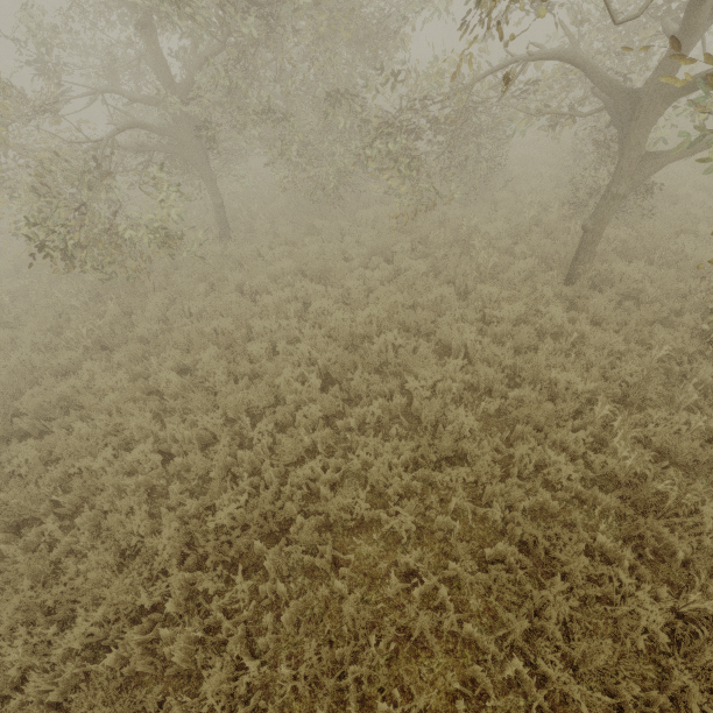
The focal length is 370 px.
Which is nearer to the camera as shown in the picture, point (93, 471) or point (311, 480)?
point (311, 480)

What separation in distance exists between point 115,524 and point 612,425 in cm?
767

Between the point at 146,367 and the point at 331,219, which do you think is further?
the point at 331,219

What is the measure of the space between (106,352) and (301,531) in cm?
679

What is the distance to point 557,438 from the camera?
5.67m

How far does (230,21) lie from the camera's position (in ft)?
22.2

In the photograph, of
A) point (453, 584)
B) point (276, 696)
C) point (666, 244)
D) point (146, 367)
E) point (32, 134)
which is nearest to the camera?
point (276, 696)

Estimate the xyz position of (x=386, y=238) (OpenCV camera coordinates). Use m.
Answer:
(0.80, -3.19, 10.11)

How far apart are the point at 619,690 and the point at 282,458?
4804mm

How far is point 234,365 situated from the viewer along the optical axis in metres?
7.43

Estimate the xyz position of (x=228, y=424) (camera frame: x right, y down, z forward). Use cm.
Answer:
(-238, 127, 693)

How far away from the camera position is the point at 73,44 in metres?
10.3

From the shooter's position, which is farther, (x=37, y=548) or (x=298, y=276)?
(x=298, y=276)

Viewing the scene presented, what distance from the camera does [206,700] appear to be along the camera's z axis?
3.79 meters

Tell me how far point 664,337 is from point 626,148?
337cm

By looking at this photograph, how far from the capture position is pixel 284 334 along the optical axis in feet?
26.8

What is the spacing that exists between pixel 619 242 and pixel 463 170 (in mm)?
5361

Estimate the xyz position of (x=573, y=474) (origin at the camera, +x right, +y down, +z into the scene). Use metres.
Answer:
(2.94, 1.60, 5.01)

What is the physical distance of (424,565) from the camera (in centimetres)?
470

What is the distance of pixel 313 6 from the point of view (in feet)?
23.1

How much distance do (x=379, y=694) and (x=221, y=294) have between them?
8.32 m

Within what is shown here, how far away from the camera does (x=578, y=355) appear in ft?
23.5

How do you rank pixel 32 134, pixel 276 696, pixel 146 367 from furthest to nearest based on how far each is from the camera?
pixel 32 134 → pixel 146 367 → pixel 276 696
